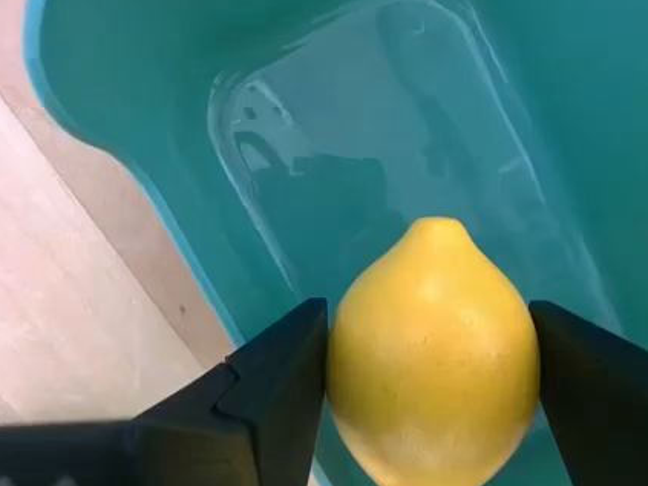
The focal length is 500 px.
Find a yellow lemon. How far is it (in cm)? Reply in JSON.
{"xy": [434, 367], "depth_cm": 8.6}
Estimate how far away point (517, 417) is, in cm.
9.0
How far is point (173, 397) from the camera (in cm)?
6.5
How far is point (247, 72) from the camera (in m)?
0.135
